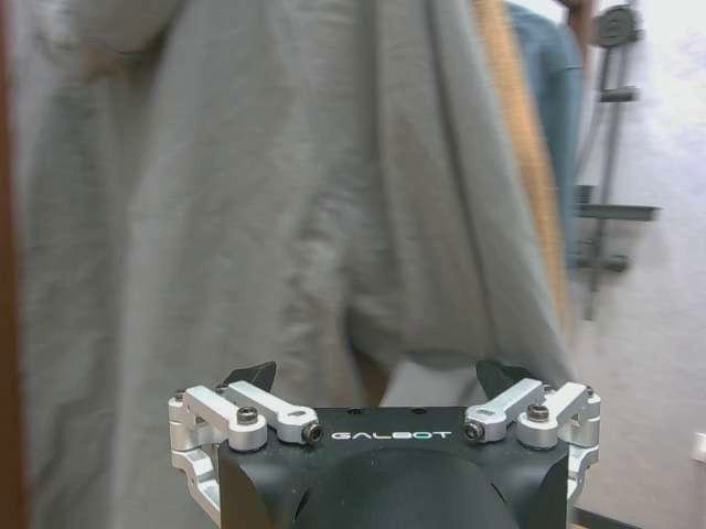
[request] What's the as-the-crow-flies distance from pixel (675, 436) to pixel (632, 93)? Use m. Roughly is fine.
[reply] 1.1
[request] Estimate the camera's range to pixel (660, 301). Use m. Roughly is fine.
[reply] 1.4
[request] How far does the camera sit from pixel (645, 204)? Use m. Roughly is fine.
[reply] 1.4
